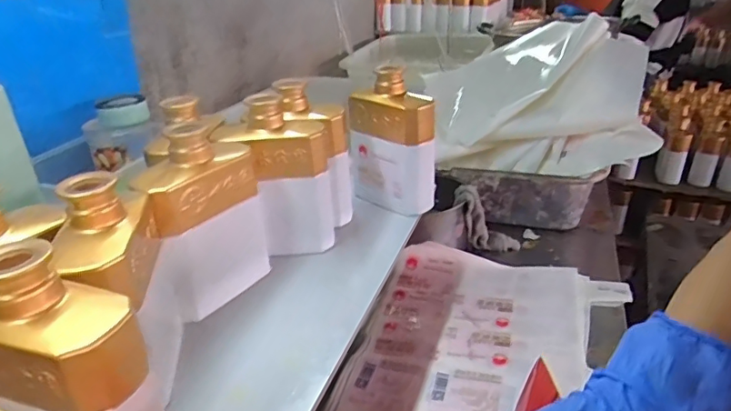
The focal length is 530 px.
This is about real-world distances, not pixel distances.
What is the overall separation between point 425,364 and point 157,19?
2.185 ft

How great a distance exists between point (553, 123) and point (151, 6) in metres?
0.645

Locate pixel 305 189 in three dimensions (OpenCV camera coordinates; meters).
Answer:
(-0.062, -0.016, 0.548)

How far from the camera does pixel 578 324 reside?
0.625 meters

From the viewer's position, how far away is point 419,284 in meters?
0.704

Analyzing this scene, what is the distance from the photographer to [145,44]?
0.839 m

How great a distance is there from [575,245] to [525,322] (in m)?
0.212

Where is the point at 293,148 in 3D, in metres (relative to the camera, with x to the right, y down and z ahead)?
(-0.070, -0.055, 0.516)

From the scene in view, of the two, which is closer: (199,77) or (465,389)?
(465,389)

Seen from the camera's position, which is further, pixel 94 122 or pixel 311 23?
pixel 311 23

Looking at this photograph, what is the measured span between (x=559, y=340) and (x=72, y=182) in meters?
0.513

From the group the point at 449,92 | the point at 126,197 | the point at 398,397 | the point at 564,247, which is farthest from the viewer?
the point at 449,92

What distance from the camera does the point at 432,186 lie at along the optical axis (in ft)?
2.070

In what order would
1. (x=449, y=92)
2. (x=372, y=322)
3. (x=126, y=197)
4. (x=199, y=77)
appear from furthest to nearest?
(x=449, y=92) > (x=199, y=77) > (x=372, y=322) > (x=126, y=197)

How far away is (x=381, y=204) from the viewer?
651mm

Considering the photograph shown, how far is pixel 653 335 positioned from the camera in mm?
220

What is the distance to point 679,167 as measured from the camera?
1444mm

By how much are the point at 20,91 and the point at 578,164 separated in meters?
0.763

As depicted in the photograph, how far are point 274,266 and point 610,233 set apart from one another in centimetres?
52.4

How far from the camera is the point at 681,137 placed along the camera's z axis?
1378 mm

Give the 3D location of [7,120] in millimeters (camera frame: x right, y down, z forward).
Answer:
(-312, -74, 466)

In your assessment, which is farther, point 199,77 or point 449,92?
point 449,92

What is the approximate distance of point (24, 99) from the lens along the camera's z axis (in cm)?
65.4
